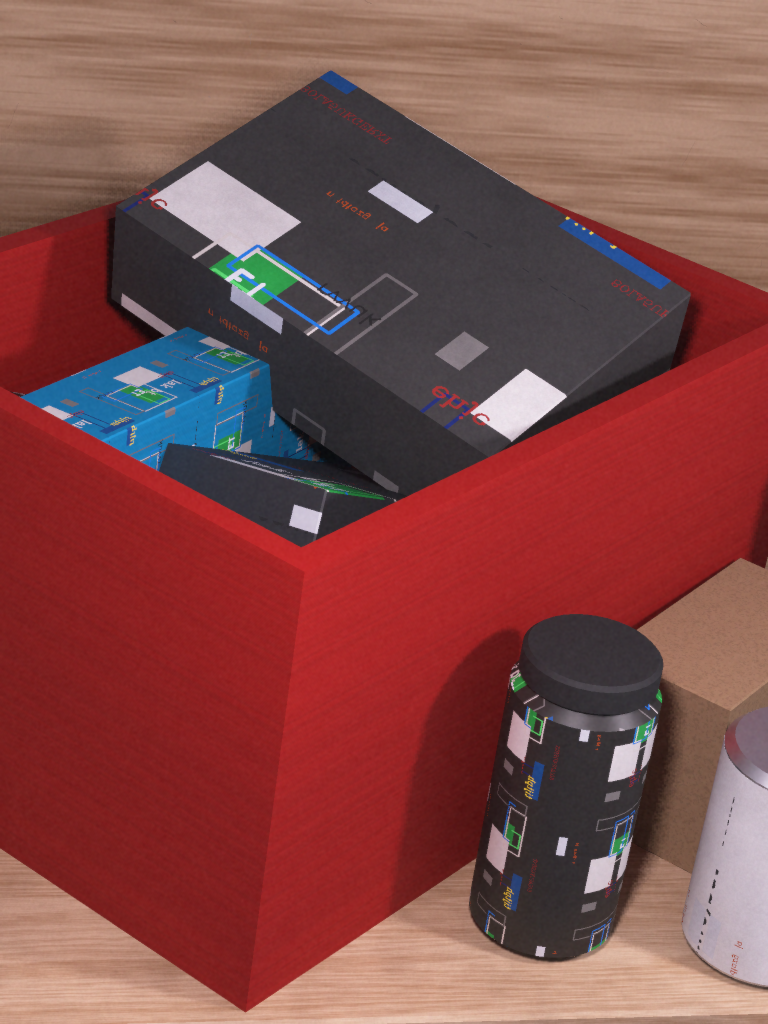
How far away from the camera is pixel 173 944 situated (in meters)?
1.087

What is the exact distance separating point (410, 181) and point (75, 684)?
31.7 cm

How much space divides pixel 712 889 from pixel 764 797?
6.2 cm

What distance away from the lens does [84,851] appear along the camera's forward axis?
3.633 feet

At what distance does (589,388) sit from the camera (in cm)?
115.7

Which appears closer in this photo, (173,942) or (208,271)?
(173,942)

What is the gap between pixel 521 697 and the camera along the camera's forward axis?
3.529 ft

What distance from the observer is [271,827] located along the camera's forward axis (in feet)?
3.359

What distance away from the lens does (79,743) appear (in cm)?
108.6

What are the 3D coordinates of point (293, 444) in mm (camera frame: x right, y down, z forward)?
(-44, -33, 1224)

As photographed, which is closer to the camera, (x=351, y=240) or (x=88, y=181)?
(x=351, y=240)

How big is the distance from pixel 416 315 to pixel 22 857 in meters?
0.307

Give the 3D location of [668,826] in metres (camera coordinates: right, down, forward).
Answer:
(0.136, 0.150, 1.197)

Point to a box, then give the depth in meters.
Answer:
(391, 286), 1.175 meters

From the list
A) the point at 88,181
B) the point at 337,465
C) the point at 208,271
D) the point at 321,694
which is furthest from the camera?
the point at 88,181

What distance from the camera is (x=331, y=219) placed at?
3.945 ft

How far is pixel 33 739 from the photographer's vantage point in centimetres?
110.6

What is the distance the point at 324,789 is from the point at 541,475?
16.6 cm
